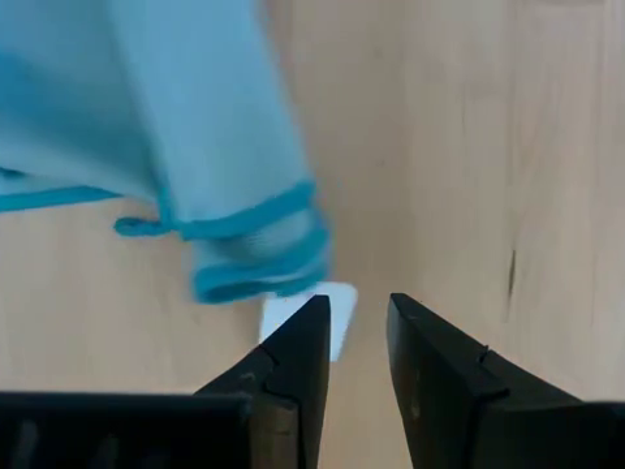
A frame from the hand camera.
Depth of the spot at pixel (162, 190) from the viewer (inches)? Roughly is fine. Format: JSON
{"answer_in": 6}
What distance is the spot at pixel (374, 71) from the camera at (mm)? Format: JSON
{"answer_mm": 179}
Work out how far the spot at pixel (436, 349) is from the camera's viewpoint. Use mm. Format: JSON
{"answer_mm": 72}
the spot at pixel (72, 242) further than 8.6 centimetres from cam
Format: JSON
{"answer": true}
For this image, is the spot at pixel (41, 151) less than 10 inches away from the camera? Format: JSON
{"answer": true}
